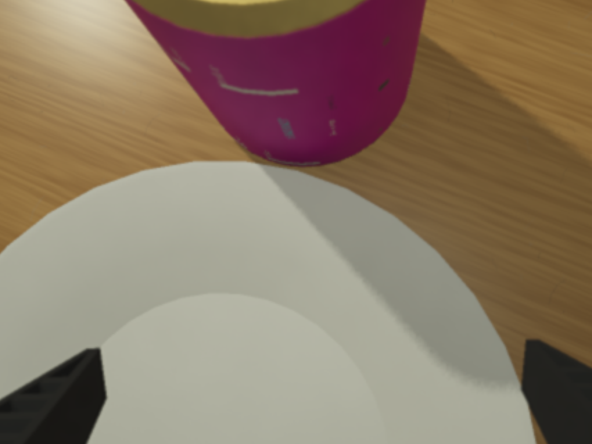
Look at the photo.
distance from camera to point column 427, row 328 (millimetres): 188
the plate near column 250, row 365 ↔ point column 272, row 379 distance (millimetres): 9
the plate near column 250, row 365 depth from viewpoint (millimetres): 202
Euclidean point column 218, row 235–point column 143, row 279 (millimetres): 30
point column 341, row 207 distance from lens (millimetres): 193
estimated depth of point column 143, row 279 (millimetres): 207
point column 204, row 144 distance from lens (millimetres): 220
